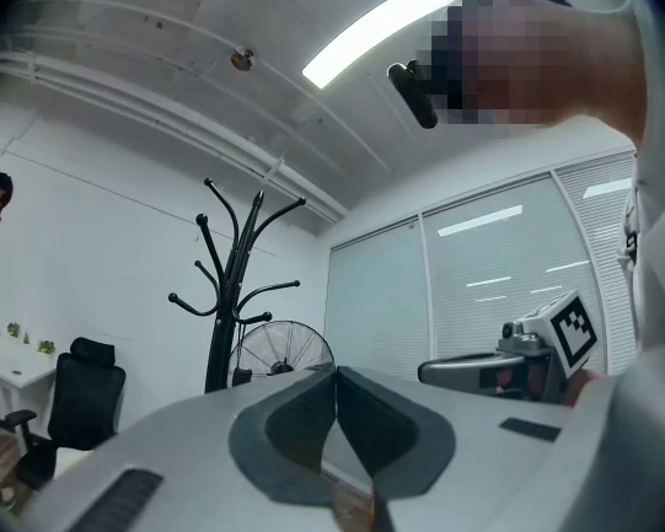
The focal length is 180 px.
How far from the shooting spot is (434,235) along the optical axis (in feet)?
4.401

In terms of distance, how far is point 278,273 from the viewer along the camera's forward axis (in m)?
1.988

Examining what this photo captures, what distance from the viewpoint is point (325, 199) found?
1970 millimetres

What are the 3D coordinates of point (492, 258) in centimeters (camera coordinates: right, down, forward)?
(104.5, -6.6, 99.4)

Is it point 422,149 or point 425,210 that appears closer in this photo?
point 425,210

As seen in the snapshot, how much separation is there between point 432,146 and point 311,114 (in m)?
1.385

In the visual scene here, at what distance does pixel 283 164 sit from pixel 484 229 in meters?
1.707

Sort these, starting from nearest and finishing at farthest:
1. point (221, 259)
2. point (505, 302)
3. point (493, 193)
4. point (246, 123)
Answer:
point (505, 302), point (493, 193), point (221, 259), point (246, 123)

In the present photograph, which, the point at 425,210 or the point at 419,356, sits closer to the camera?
the point at 419,356

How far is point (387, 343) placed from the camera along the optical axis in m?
1.315

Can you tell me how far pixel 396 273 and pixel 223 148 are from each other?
6.066ft

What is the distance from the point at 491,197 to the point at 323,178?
200.3 centimetres

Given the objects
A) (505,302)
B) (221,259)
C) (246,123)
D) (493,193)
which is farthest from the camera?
(246,123)

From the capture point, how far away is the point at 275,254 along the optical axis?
2.020 metres

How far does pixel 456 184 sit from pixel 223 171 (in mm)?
2289

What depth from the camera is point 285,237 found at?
2.176m

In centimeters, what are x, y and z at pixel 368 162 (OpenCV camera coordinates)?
(46.3, -137.3, 228.5)

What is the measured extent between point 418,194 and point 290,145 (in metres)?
1.625

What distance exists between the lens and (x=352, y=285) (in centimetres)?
178.1

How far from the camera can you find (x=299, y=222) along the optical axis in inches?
94.02

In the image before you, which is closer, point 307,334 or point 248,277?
point 307,334

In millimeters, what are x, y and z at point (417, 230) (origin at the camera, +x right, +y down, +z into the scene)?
(711, -308, 1476)

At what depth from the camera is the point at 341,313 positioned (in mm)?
1753
